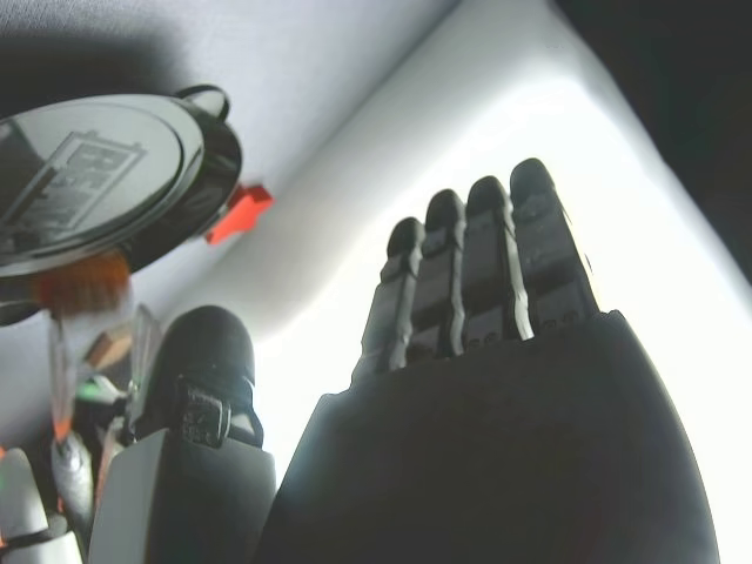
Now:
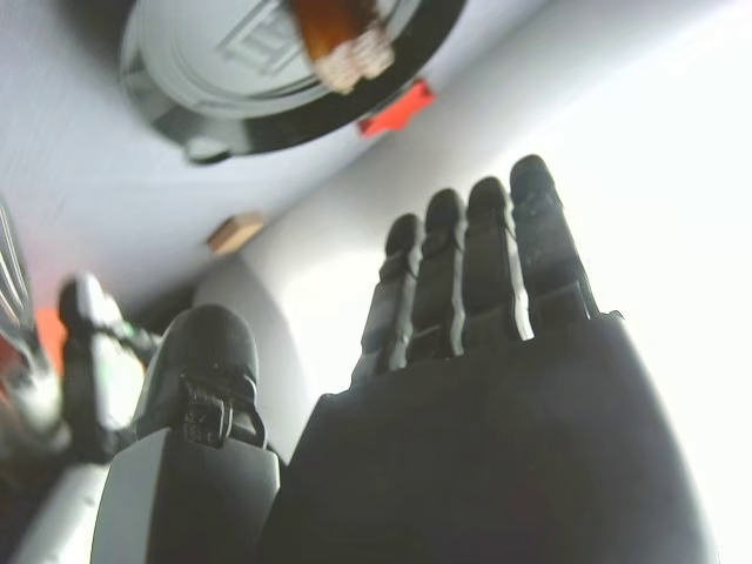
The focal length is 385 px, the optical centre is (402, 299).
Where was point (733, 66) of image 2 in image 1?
[522, 140]
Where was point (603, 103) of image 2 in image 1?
[425, 185]
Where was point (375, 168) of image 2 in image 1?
[245, 261]
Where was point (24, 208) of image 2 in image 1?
out of view
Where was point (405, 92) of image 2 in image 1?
[232, 207]
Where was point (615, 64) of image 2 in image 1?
[426, 151]
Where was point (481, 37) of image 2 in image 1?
[301, 145]
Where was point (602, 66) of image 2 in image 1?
[416, 154]
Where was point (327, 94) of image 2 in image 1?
[145, 228]
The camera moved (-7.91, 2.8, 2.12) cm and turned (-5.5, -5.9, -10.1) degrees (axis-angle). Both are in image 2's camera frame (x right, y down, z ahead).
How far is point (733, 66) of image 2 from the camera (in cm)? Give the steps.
Match in image 1: (522, 140)
Lens distortion: too large to triangulate
Depth by eye ≈ 25.7 cm
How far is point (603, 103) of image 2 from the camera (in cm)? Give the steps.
Match in image 1: (425, 185)
Lens distortion: small
Corrected for the turn = (425, 185) rotated by (5.5, 5.9, 10.1) degrees = (491, 151)
Shift in x = 491 - 603 = -112 px
Pixels from centre = 491 - 402 = 89 px
Depth = (focal length * move right - pixels from centre * move ahead) / shift = (385 * (-7.91) - 89 * 2.12) / (-112) = (-3045.35 - 188.68) / (-112) = -3234.03 / (-112) = 28.9 cm
